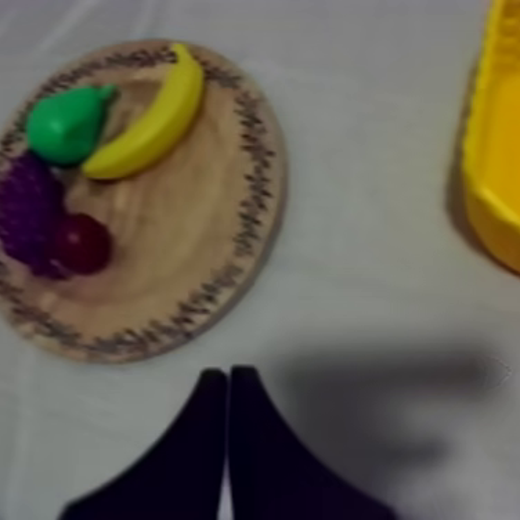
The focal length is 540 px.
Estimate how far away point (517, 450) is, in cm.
35.1
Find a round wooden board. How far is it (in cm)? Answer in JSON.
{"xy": [188, 213], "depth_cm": 44.6}
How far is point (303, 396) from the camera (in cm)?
39.4
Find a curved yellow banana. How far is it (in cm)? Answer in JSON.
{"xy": [147, 141], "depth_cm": 43.5}
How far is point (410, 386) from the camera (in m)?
0.380
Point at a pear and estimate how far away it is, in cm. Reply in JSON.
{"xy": [65, 119], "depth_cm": 44.9}
